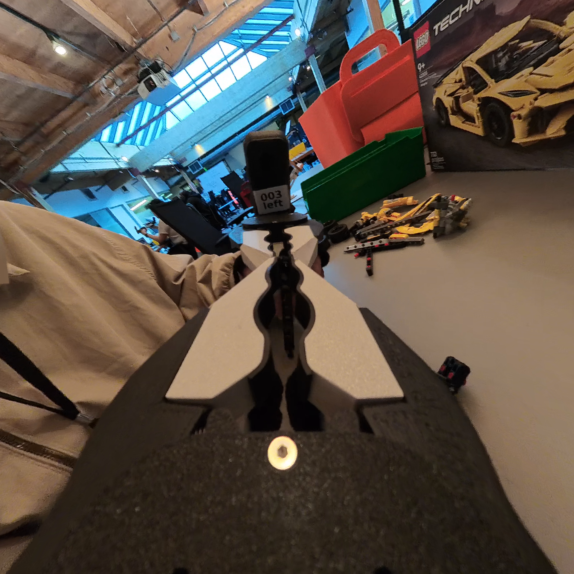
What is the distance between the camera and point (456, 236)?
Maybe 33.2 cm.

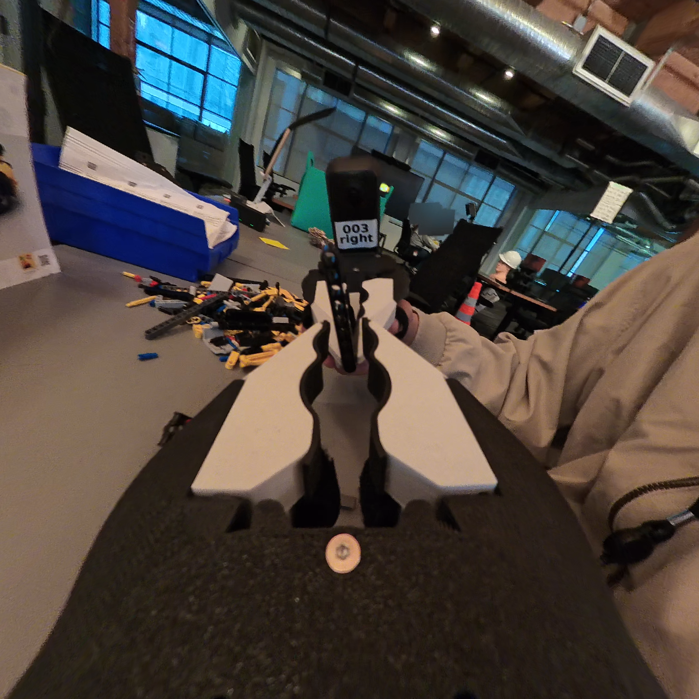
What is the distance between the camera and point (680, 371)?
Maybe 25.5 cm.

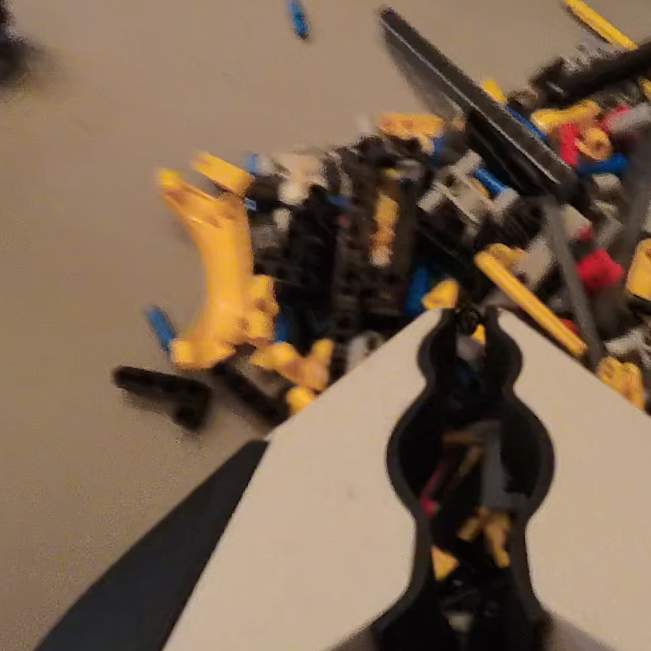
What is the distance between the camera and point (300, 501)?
Maybe 8.6 cm.

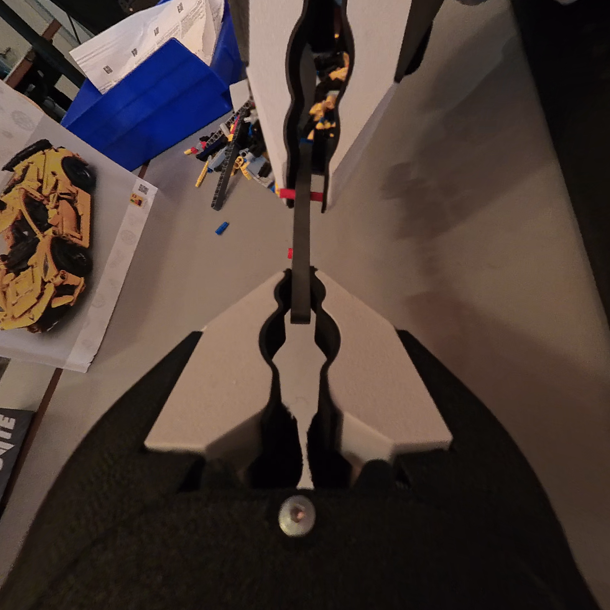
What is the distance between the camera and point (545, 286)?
Maybe 15.9 cm.

